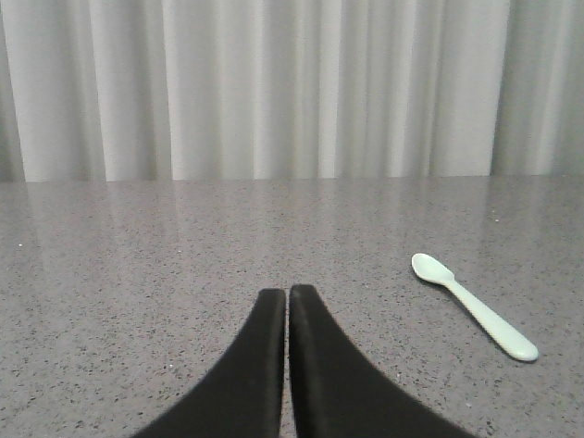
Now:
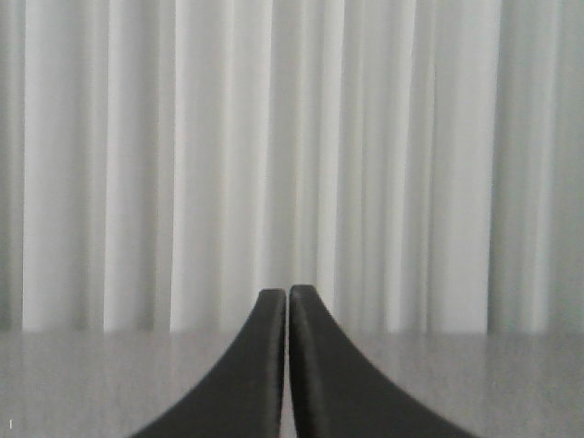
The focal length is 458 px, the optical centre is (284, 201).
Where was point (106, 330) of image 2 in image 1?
[109, 180]
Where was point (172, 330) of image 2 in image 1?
[175, 178]
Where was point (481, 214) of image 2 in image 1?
[494, 49]
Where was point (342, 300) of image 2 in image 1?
[345, 147]
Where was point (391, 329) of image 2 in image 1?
[392, 174]
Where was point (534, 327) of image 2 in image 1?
[537, 168]
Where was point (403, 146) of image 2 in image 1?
out of view
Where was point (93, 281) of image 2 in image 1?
[90, 132]
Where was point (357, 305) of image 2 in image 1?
[360, 152]
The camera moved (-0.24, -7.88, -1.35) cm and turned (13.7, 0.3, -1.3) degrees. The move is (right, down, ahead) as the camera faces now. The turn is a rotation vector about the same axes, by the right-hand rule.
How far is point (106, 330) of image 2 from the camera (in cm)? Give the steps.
Match in image 1: (109, 180)
Lens distortion: small
Corrected for the turn = (109, 180) rotated by (-13.7, -0.3, 1.3) degrees = (103, 287)
Shift in y = 287 - 330 = -43 px
Pixels from centre = 287 - 201 = 86 px
Depth = (focal length * move down - pixels from centre * move ahead) / shift = (458 * (-7.88) - 86 * (-1.35)) / (-43) = (-3609.04 - (-116.1)) / (-43) = -3492.94 / (-43) = 81.2 cm
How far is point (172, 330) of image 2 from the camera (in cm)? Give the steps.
Match in image 1: (175, 178)
Lens distortion: small
Corrected for the turn = (175, 178) rotated by (-13.7, -0.3, 1.3) degrees = (170, 286)
Shift in y = 286 - 330 = -44 px
Pixels from centre = 286 - 201 = 85 px
Depth = (focal length * move down - pixels from centre * move ahead) / shift = (458 * (-7.88) - 85 * (-1.35)) / (-44) = (-3609.04 - (-114.75)) / (-44) = -3494.29 / (-44) = 79.4 cm
